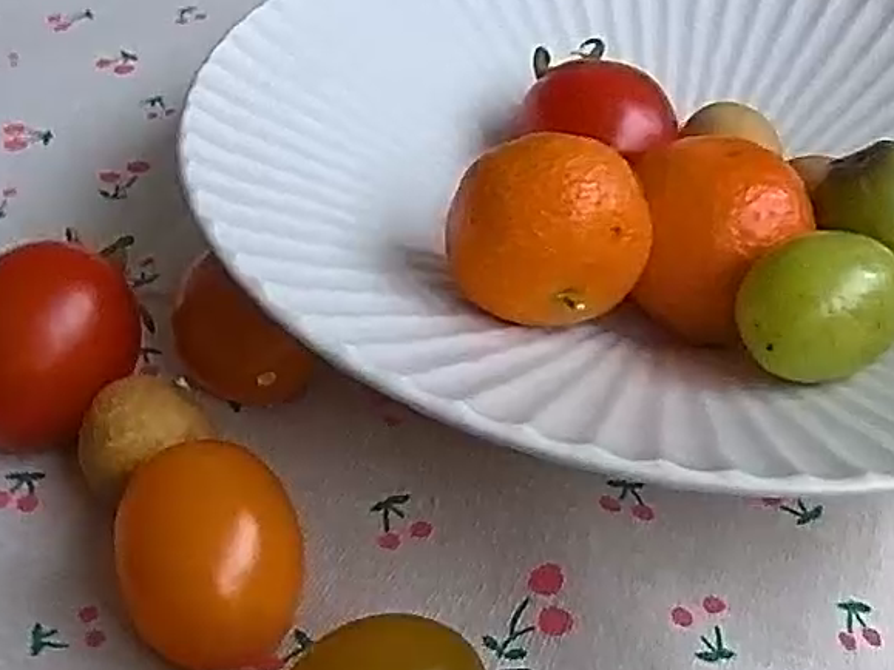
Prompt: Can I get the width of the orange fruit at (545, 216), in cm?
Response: 3.7 cm

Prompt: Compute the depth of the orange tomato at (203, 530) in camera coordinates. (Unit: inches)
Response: 7.0 in

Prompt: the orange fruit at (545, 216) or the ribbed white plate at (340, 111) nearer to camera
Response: The orange fruit

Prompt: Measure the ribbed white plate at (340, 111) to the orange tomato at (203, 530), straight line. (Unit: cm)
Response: 12.0 cm

